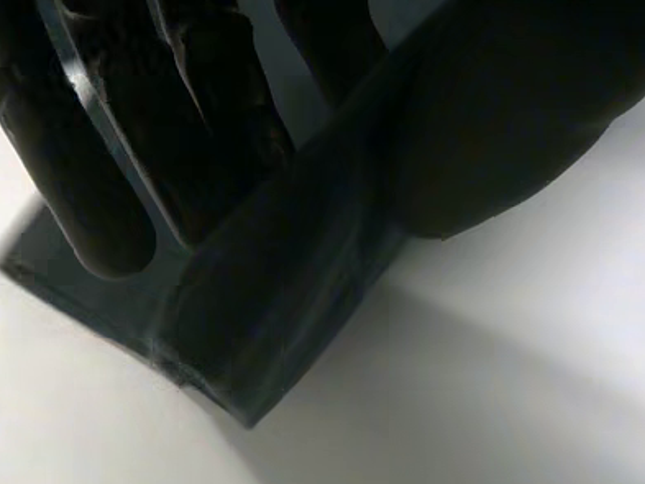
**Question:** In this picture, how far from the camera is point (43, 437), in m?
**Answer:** 0.226

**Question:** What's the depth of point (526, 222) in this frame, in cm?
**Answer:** 19.1

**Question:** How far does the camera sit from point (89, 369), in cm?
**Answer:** 23.5

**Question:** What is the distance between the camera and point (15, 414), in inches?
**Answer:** 9.4

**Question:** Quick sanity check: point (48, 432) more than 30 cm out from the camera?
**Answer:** no

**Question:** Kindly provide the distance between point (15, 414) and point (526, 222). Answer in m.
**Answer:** 0.197

